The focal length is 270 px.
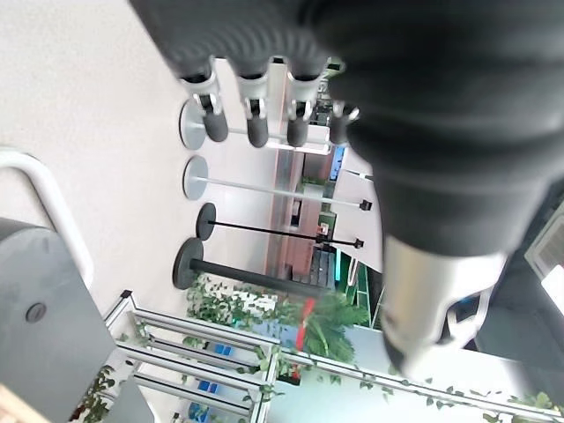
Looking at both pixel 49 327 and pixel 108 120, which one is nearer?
pixel 49 327

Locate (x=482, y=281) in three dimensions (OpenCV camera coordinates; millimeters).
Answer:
(58, 16, 82)

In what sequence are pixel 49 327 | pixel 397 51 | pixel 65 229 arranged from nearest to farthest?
pixel 397 51
pixel 49 327
pixel 65 229

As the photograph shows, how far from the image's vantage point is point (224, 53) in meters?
0.090

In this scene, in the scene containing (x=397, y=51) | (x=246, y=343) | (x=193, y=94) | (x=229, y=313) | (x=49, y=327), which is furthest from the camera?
(x=229, y=313)

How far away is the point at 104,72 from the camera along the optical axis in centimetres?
92.6

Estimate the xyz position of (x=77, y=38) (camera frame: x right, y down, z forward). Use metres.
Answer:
(-0.620, -0.553, 0.811)

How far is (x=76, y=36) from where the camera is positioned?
80.4 centimetres

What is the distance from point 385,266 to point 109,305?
1.323m

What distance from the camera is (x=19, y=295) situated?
12.77 inches

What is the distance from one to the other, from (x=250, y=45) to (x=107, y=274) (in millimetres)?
1252

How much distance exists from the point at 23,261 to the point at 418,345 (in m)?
0.423

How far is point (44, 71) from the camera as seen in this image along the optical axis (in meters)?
0.737

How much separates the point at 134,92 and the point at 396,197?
1.287 metres

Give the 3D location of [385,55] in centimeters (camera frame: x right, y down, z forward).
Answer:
(2.0, -3.6, 5.8)

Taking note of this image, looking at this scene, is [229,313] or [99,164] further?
[229,313]

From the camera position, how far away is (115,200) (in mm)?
1067

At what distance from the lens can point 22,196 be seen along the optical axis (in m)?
0.737

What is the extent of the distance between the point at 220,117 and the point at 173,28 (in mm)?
80

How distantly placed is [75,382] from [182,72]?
520mm

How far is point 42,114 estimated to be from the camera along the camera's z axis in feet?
2.472

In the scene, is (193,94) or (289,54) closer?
(289,54)

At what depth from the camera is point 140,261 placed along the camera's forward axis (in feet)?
4.201
